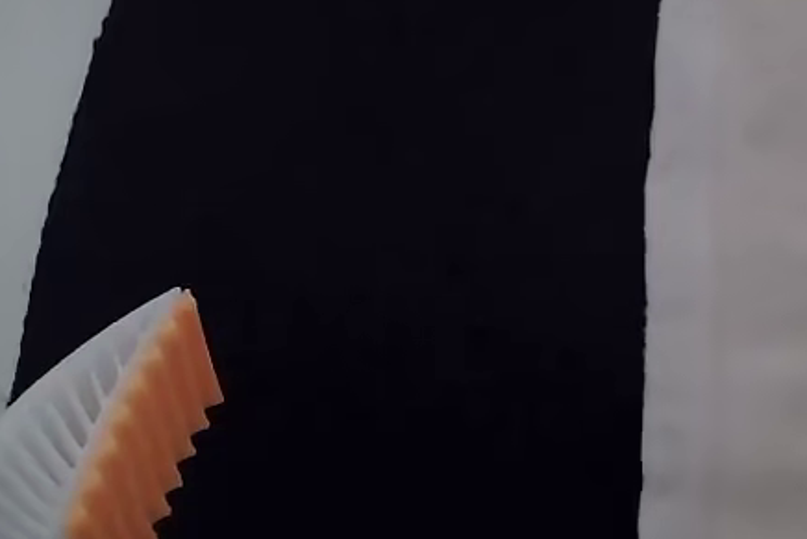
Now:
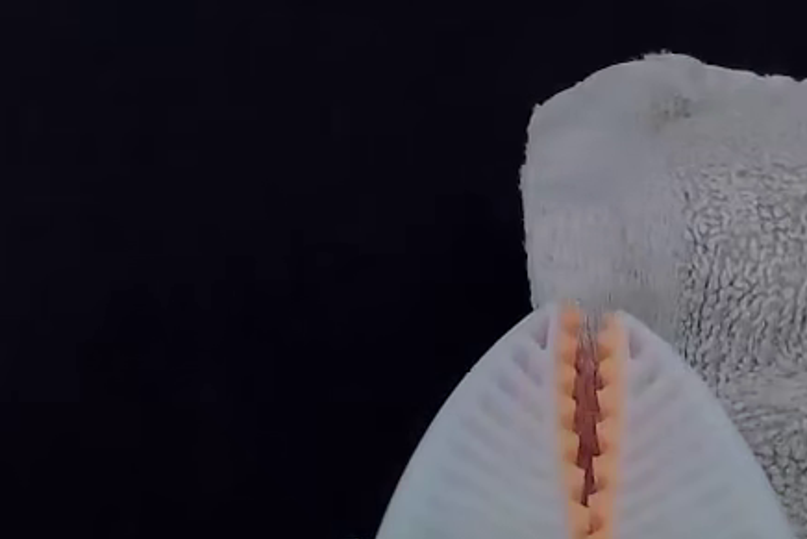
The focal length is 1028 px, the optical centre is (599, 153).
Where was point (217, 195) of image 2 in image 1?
[445, 116]
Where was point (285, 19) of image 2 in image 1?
[524, 12]
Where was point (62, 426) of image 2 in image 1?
[276, 242]
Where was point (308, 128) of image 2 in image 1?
[523, 89]
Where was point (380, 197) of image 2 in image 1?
[562, 147]
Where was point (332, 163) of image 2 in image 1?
[534, 117]
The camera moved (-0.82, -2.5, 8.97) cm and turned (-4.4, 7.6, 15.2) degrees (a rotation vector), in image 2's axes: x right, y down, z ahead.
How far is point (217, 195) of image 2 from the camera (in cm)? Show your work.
In image 1: (445, 116)
Lens distortion: too large to triangulate
Estimated depth ~ 20.7 cm
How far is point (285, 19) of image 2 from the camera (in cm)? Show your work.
In image 1: (524, 12)
Lens distortion: too large to triangulate
Estimated depth ~ 22.6 cm
